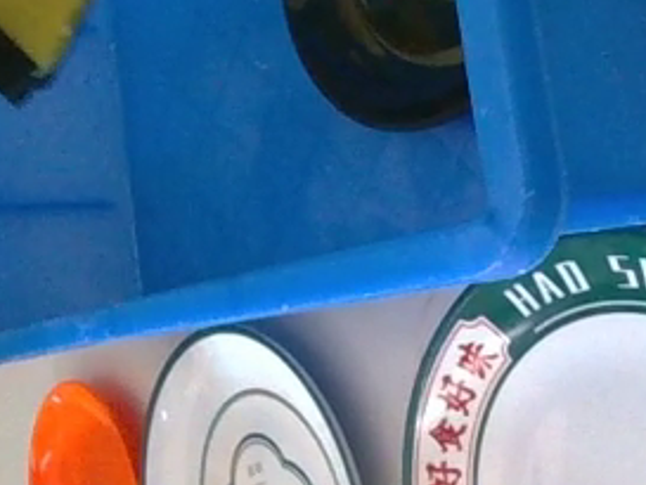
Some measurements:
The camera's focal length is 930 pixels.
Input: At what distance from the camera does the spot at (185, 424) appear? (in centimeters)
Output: 46.6 centimeters
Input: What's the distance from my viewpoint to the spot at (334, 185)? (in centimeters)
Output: 36.9 centimeters
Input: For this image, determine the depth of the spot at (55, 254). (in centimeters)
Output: 48.1 centimeters
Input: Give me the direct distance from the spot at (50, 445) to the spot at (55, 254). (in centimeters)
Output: 16.0 centimeters
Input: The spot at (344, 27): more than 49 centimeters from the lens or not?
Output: no
